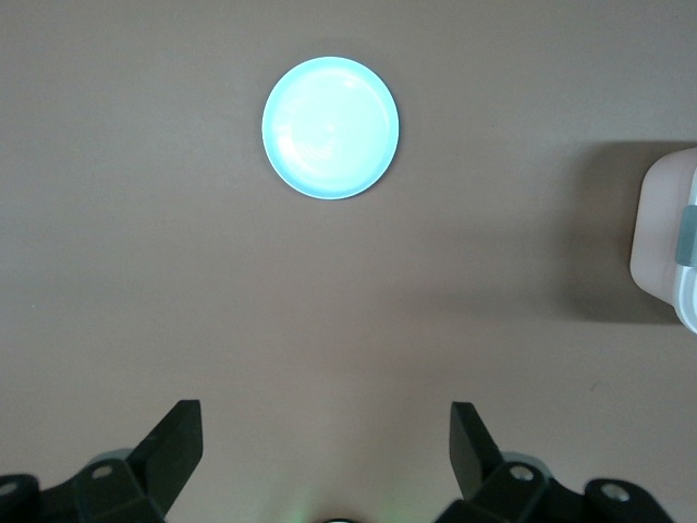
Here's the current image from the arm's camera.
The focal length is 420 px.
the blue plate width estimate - 18.4 cm
